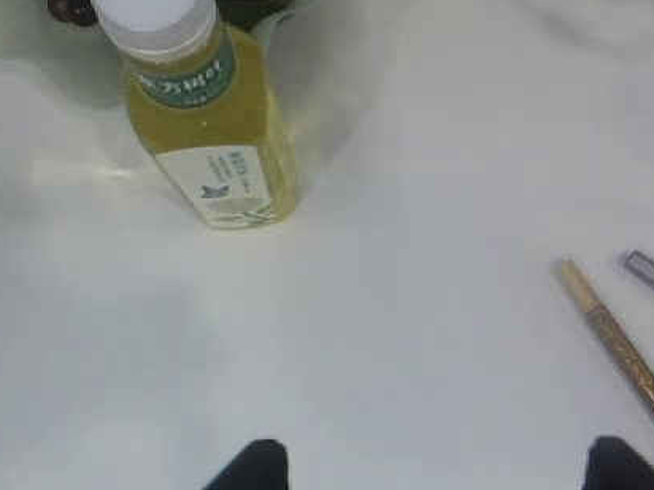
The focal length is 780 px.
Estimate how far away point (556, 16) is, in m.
0.504
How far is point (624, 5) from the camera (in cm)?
50.9
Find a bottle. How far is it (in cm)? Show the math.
Pixel: (202, 107)
Opposite edges: (127, 103), (263, 59)
Apparent size = sqrt((263 - 127)^2 + (103 - 59)^2) = 143 px
Physical size: about 6.0 cm
Depth = focal length * physical size / apparent size = 780 * 6.0 / 143 = 32.7 cm
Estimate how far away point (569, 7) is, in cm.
50.7
